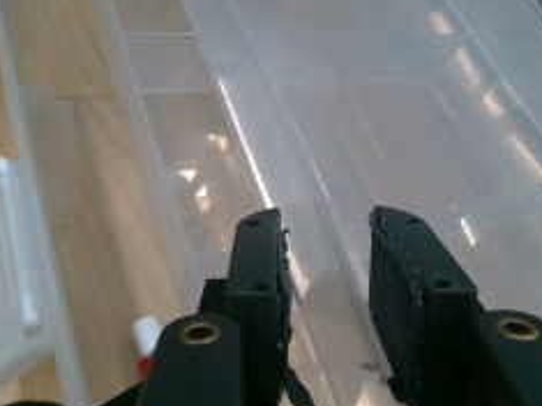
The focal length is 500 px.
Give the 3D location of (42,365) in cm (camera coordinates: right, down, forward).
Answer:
(-10.5, 7.5, 23.1)

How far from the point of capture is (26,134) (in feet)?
0.59

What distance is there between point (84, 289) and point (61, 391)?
0.05 metres

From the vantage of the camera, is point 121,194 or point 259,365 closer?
point 259,365

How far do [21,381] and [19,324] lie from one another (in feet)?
0.31

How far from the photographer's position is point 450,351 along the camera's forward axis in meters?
0.08

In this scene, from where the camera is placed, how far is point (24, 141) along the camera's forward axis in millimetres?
178

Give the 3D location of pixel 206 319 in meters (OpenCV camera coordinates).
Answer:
(-0.009, 0.017, 0.072)

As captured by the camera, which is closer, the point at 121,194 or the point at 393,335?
the point at 393,335

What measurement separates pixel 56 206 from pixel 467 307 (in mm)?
249

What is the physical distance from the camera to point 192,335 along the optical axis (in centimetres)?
7.1

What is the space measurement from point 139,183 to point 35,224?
0.14 meters

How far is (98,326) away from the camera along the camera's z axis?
248 mm

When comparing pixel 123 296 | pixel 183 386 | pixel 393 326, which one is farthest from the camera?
pixel 123 296

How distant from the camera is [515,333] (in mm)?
70

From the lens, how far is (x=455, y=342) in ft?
0.25

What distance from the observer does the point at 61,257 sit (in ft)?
0.85

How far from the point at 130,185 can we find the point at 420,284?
244 mm

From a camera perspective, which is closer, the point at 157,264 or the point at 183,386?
the point at 183,386

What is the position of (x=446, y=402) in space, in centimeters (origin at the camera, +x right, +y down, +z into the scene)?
(2.8, 3.2, 7.7)

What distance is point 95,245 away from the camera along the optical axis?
0.27 meters

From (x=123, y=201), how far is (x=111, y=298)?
59 millimetres

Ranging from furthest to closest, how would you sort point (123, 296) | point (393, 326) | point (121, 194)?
point (121, 194), point (123, 296), point (393, 326)
